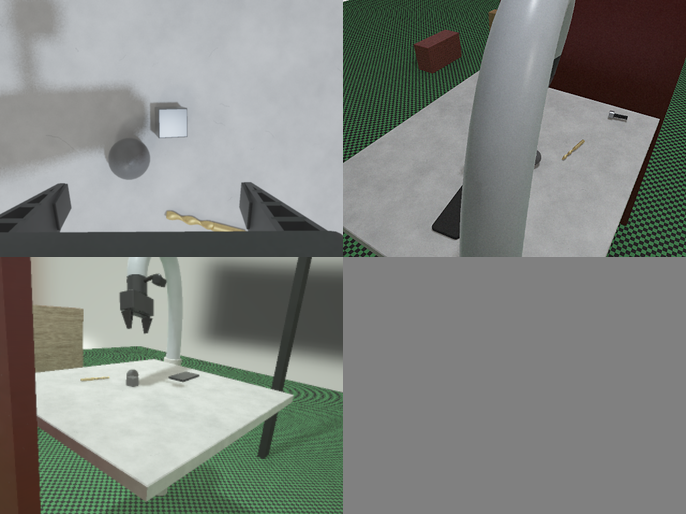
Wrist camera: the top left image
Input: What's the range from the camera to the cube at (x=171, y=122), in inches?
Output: 11.8
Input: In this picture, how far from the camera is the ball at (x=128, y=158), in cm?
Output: 28.4
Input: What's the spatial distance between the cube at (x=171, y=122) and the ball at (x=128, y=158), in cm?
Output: 5.6
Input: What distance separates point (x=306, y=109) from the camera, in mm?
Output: 358
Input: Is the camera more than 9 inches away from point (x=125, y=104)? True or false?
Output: true
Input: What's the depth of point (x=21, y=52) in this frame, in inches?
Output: 11.6
